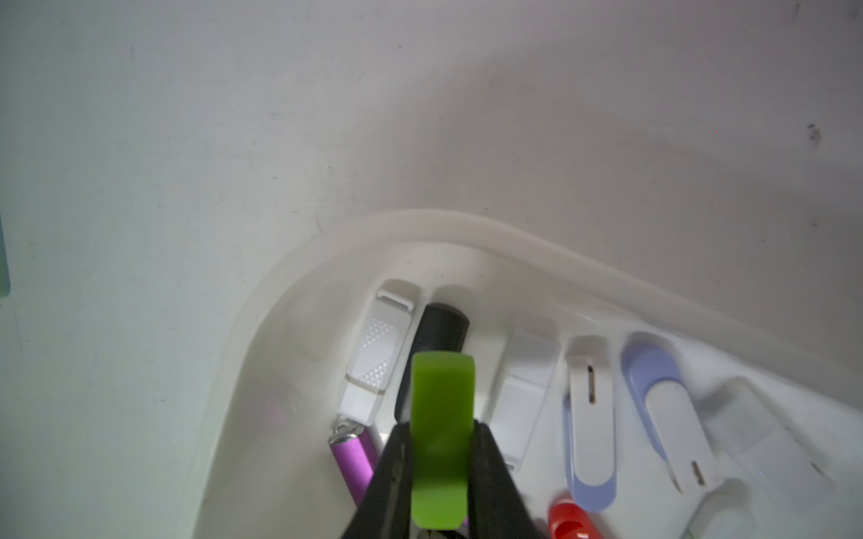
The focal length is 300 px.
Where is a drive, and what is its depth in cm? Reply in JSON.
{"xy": [443, 387], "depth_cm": 8.5}
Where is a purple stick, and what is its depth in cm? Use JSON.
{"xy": [354, 462], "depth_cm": 13.4}
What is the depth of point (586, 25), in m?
0.107
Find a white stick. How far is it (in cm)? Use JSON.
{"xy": [373, 355], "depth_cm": 12.8}
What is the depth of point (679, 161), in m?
0.111
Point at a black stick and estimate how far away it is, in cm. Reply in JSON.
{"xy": [441, 326], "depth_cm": 11.9}
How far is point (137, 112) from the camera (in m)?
0.126
